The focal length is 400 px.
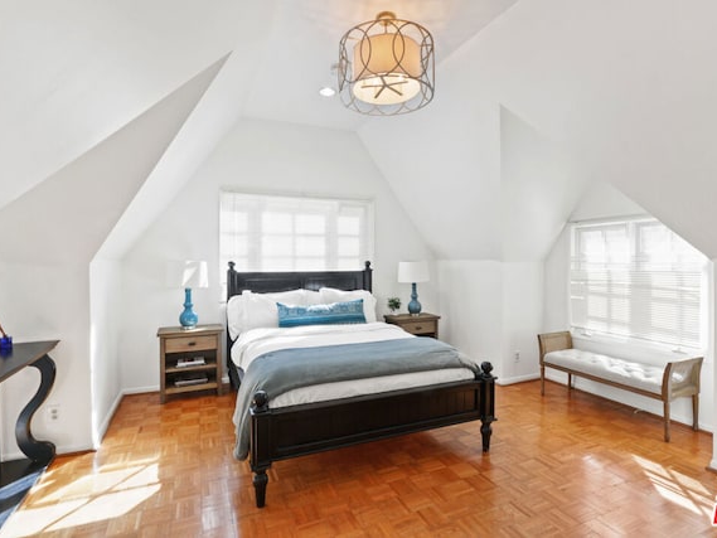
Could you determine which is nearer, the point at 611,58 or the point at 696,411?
the point at 611,58

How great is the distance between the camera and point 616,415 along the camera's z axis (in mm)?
3566

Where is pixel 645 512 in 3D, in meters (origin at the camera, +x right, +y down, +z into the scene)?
(1.59, 1.35, 2.18)

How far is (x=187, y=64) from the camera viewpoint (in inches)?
86.9

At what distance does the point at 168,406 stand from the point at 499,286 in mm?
3636

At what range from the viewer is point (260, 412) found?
2.32 meters

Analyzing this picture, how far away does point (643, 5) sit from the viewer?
185cm

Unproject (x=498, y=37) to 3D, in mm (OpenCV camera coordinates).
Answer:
(924, -1529, 2616)

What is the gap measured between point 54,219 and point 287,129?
8.82ft

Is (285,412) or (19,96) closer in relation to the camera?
(19,96)

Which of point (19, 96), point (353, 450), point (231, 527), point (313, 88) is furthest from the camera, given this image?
point (313, 88)

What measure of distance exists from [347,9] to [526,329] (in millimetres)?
3762

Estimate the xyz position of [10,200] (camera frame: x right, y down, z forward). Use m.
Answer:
(-2.00, -0.39, 2.36)

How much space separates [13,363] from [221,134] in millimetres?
2704

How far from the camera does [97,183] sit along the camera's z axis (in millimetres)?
2498

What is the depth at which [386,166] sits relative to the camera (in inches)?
195

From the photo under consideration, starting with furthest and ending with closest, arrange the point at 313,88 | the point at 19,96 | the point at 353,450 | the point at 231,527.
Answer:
1. the point at 313,88
2. the point at 353,450
3. the point at 231,527
4. the point at 19,96

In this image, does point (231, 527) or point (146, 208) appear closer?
point (231, 527)

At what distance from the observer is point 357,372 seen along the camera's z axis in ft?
8.60

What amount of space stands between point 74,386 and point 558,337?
4447 mm

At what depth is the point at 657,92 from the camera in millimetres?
2097

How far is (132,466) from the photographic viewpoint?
2.72 m

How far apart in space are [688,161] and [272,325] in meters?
3.55
